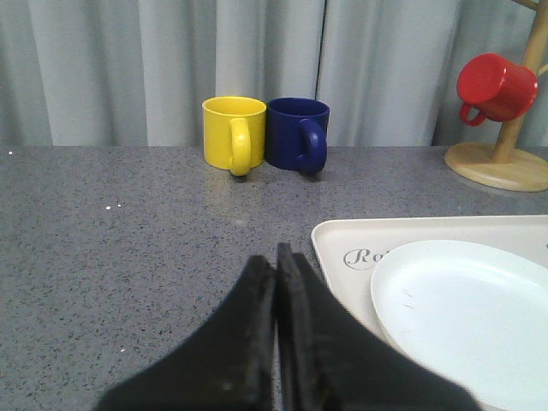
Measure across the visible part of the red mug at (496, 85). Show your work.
Actual size ≈ 8.5 cm
Edges: (493, 53), (501, 120)
Apparent size = sqrt((501 - 493)^2 + (120 - 53)^2) = 67 px
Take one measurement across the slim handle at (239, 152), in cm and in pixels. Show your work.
Actual size ≈ 7.4 cm
Edges: (239, 118), (239, 175)
Apparent size = 175 - 118 = 57 px
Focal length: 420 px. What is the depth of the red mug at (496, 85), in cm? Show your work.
Depth = focal length * actual size / apparent size = 420 * 8.5 / 67 = 53.3 cm
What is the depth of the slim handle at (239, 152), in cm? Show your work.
Depth = focal length * actual size / apparent size = 420 * 7.4 / 57 = 54.5 cm
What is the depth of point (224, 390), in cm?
5.9
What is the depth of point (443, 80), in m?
0.648
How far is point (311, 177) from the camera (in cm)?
57.5
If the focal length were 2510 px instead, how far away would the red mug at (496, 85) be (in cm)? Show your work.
Depth = focal length * actual size / apparent size = 2510 * 8.5 / 67 = 318.4 cm
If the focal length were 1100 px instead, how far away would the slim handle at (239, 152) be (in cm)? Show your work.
Depth = focal length * actual size / apparent size = 1100 * 7.4 / 57 = 142.8 cm
